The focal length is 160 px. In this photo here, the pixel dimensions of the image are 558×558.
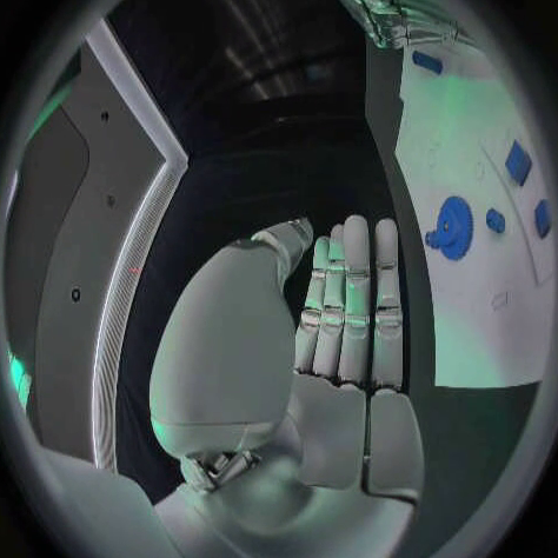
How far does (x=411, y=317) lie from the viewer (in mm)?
263

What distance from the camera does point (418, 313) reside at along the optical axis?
0.770ft

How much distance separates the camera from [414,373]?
8.46 inches

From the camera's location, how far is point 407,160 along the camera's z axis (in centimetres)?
23.0
